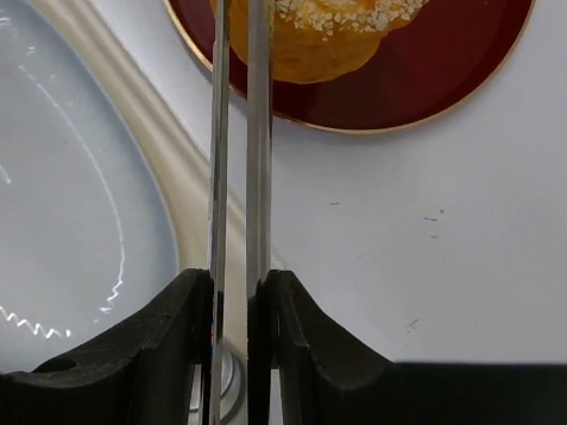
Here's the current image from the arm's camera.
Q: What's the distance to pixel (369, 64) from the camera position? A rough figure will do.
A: 37 centimetres.
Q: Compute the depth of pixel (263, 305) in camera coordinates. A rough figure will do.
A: 13 centimetres.
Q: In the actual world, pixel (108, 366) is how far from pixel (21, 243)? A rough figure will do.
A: 30 centimetres.
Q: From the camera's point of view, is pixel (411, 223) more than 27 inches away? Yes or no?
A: No.
